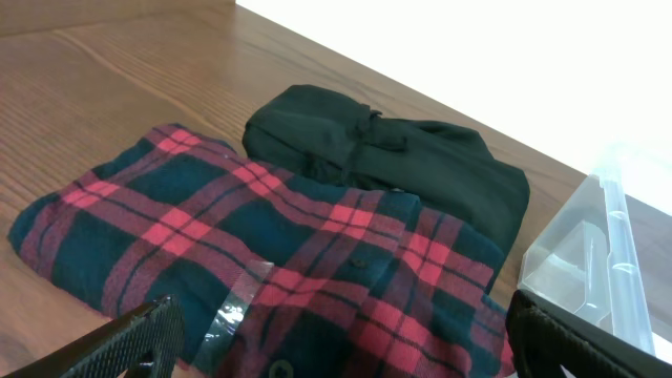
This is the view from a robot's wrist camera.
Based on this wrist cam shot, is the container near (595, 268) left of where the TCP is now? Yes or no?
no
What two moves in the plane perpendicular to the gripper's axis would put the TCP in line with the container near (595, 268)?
right 5.9 in and down 2.1 in
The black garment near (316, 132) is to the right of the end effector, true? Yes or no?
no
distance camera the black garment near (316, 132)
12.5 in
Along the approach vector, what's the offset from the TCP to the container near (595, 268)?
3.3 in
